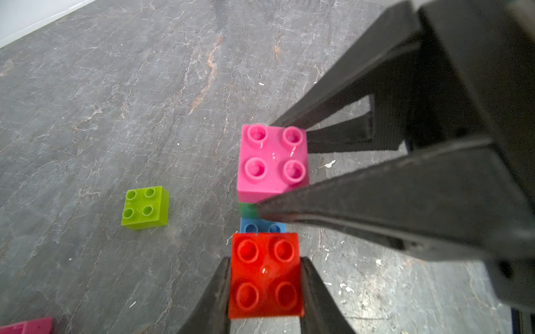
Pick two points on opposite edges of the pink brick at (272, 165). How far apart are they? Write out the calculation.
Real span ≈ 3.2 cm
Edges: (272, 126), (272, 196)
Span in pixels = 196 - 126 = 70 px
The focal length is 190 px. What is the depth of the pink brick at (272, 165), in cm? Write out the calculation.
Depth = focal length * real span / span in pixels = 190 * 3.2 / 70 = 8.7 cm
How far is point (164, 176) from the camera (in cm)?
20.7
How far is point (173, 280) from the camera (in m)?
0.163
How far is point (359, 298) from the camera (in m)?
0.164
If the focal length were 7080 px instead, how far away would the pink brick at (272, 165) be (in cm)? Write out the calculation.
Depth = focal length * real span / span in pixels = 7080 * 3.2 / 70 = 323.7 cm
